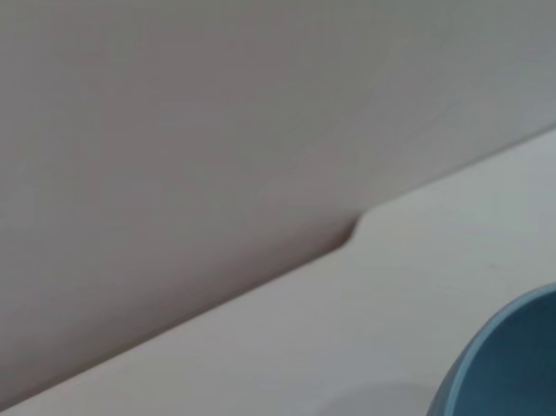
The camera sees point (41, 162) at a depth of 26.0 centimeters.
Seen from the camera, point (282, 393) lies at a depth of 32.5 centimeters.
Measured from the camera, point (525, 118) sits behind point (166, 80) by 28.1 centimeters.
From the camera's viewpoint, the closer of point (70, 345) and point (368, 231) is point (70, 345).
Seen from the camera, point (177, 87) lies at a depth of 28.1 centimeters.
